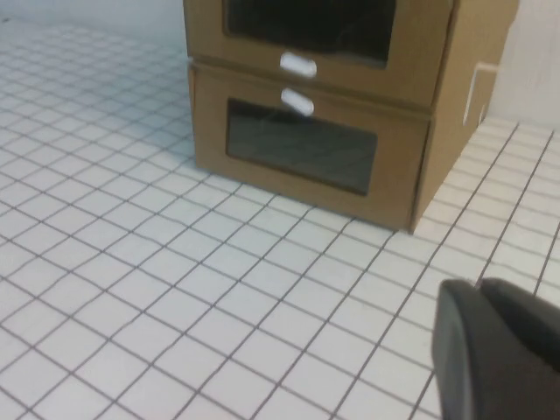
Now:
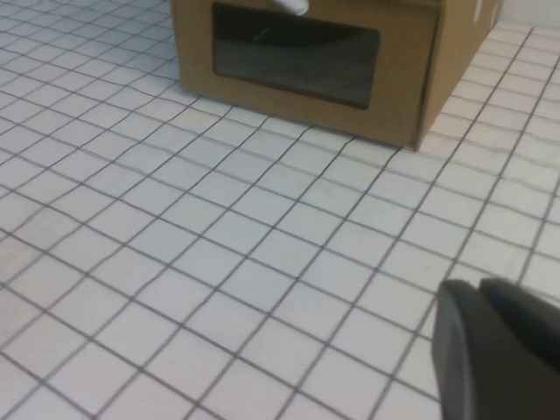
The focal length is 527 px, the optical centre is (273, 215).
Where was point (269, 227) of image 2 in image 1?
[276, 300]
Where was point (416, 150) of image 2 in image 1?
[410, 233]
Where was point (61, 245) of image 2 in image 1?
[82, 309]
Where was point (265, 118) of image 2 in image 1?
[272, 196]
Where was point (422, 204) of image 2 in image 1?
[417, 284]
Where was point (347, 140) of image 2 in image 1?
[348, 220]
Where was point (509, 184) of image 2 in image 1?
[498, 268]
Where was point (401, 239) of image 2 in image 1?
[399, 316]
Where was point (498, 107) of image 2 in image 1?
[486, 196]
